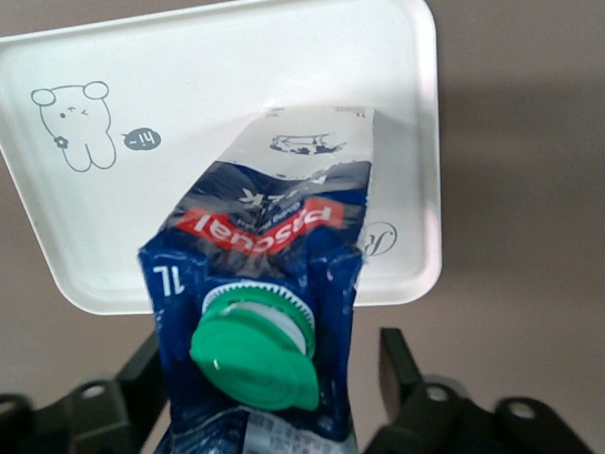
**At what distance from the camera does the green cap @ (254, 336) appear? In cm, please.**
10.4 cm.

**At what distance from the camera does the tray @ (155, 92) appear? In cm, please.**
29.2 cm.

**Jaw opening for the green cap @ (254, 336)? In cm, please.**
3.1 cm.

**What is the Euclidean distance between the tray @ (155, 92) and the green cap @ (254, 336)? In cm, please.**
23.3 cm.

